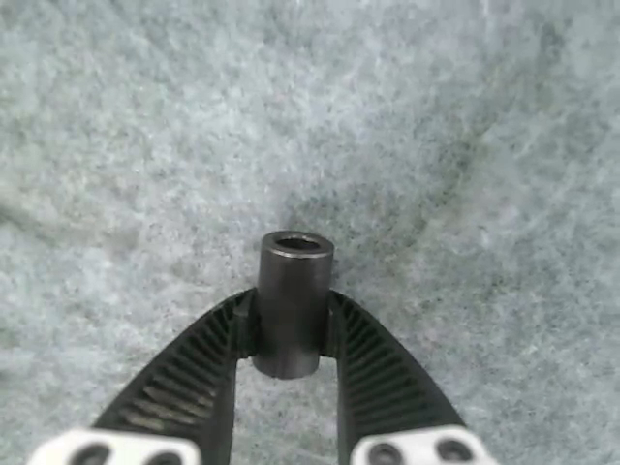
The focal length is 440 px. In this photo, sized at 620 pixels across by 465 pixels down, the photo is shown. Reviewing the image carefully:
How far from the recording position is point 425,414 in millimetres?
84

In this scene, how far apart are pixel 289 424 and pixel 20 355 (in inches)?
3.29

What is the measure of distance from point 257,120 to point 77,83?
0.156ft

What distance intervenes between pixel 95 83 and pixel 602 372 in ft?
0.567

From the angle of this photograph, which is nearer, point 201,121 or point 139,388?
point 139,388

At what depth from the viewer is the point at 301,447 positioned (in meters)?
0.140

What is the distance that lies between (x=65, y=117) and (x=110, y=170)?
1.8cm

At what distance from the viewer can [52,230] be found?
123mm

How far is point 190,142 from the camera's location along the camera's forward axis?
120 millimetres

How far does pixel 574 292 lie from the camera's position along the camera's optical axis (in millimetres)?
132

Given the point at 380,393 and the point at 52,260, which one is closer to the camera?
the point at 380,393

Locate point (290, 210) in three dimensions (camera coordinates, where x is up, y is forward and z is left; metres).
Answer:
(0.006, 0.125, 0.008)

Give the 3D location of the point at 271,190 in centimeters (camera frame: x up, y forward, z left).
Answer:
(1.2, 12.4, 1.4)

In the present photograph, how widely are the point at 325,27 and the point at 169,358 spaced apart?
0.296 feet

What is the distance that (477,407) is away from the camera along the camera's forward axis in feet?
0.455

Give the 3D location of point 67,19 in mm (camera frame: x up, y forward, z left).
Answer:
(55, 112, 65)

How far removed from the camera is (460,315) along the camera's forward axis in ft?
0.433

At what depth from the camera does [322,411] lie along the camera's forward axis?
0.451 feet

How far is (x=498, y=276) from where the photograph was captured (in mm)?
130

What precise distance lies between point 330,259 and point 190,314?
0.160ft
